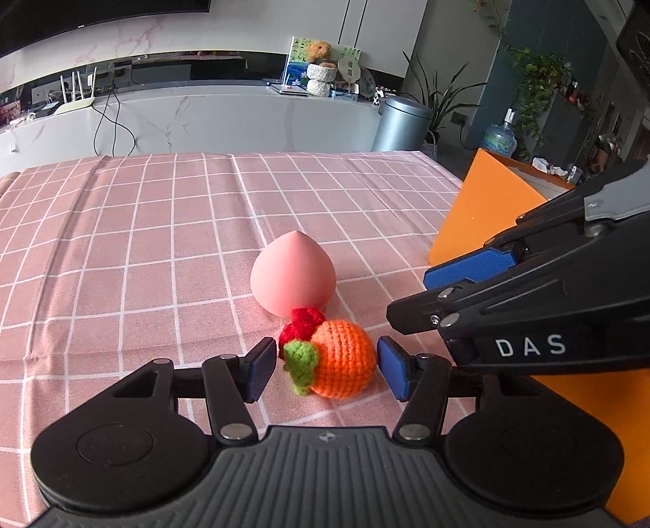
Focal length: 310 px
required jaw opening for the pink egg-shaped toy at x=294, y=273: 50 millimetres
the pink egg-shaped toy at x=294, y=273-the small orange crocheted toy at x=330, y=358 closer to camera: the small orange crocheted toy
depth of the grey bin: 1288 millimetres
